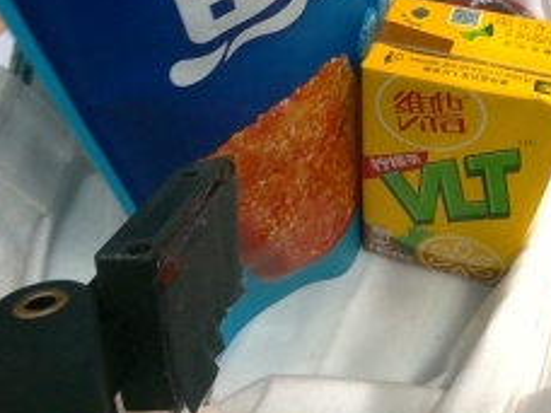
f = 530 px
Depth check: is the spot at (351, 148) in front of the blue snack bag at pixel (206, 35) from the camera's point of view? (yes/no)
No.
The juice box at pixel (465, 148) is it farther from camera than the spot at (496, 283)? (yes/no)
No.
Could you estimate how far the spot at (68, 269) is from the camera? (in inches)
The spot at (68, 269) sits about 5.8 in away.
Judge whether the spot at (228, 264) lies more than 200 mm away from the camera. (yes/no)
No.
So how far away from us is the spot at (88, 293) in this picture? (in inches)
About 2.9 in.
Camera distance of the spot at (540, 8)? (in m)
Looks like 0.232 m.
